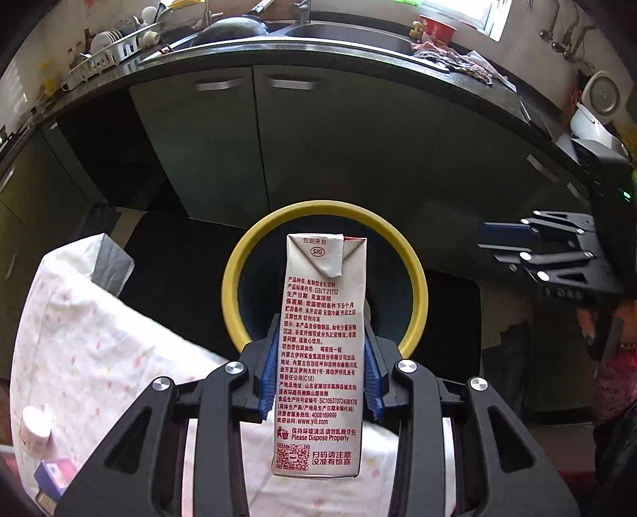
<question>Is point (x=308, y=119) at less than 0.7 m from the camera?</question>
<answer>Yep.</answer>
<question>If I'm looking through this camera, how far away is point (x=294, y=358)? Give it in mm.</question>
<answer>Approx. 91 mm.</answer>
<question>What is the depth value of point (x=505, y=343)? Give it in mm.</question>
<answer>Approx. 889 mm.</answer>
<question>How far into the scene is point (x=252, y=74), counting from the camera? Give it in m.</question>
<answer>Approx. 0.387 m.</answer>
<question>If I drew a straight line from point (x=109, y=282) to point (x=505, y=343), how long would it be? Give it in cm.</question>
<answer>Approx. 147.4 cm.</answer>
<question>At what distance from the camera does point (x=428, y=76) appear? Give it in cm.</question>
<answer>Approx. 31.6 cm.</answer>
